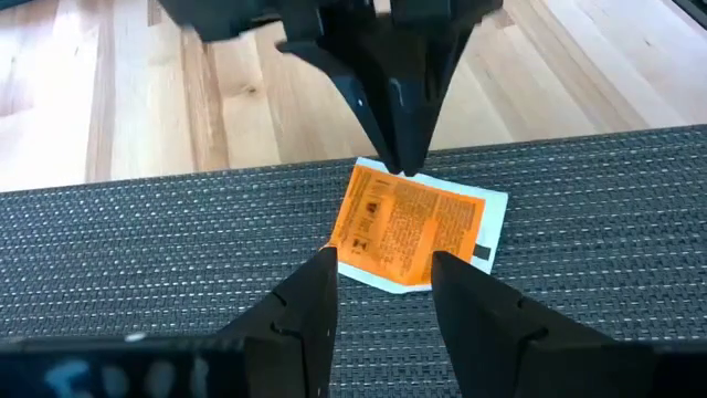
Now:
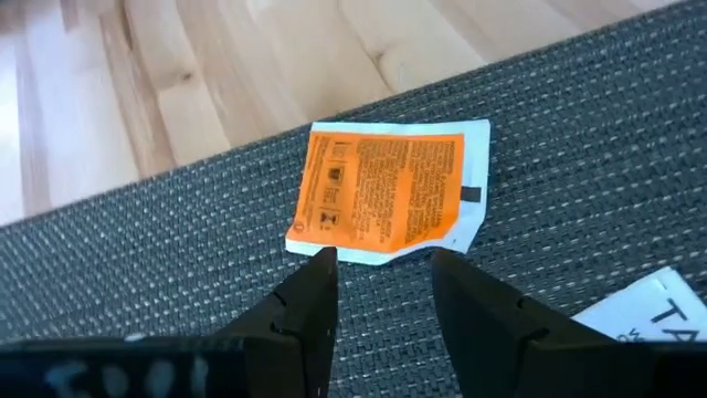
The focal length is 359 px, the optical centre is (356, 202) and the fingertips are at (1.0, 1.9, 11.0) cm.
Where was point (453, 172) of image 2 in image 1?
[471, 230]
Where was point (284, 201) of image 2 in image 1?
[321, 220]
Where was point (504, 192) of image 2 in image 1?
[509, 254]
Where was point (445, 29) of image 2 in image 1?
[484, 102]
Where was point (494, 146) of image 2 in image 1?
[508, 213]
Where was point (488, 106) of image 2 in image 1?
[509, 178]
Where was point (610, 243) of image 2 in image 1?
[589, 315]
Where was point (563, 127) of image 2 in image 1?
[568, 210]
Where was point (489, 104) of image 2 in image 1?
[511, 176]
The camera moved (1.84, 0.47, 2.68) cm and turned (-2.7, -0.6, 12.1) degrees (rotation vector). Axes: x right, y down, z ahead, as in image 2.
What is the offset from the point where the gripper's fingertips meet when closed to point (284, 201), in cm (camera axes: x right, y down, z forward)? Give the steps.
Same point in image 1: (321, 220)
Lens distortion: small
Without the rotation = (321, 220) rotated by (2.7, 0.6, -12.1) degrees = (328, 210)
Shift in x = 328 − 284 = 44 px
Pixels from centre = 328 − 356 = -28 px
Depth = (focal length × move right − pixels from centre × move ahead) / shift = (359 × 1.84 − (-28) × 2.68) / 44 = (660.56 − (-75.04)) / 44 = 735.6 / 44 = 16.7 cm
Right of the camera = (x − centre x) × depth / focal length = (284 − 356) × 16.7 / 359 = -3.3 cm
Down from the camera = (y − centre y) × depth / focal length = (201 − 202) × 16.7 / 359 = 0.0 cm
Offset = (right, down, depth) − fingertips = (-3.3, 0.0, 16.7) − (1.0, 1.9, 11.0) = (-4.3, -1.9, 5.7) cm
Between the fingers? no
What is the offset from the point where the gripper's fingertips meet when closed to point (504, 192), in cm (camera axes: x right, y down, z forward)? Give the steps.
Same point in image 1: (509, 254)
Lens distortion: small
Without the rotation = (509, 254) rotated by (2.7, 0.6, -12.1) degrees = (519, 204)
Shift in x = 519 − 504 = 15 px
Pixels from centre = 519 − 356 = 163 px
Depth = (focal length × move right − pixels from centre × move ahead) / shift = (359 × 1.84 − 163 × 2.68) / 15 = (660.56 − 436.84) / 15 = 223.72 / 15 = 14.9 cm
Right of the camera = (x − centre x) × depth / focal length = (504 − 356) × 14.9 / 359 = 6.1 cm
Down from the camera = (y − centre y) × depth / focal length = (192 − 202) × 14.9 / 359 = -0.4 cm
Offset = (right, down, depth) − fingertips = (6.1, -0.4, 14.9) − (1.0, 1.9, 11.0) = (5.1, -2.3, 3.9) cm
Between the fingers? no
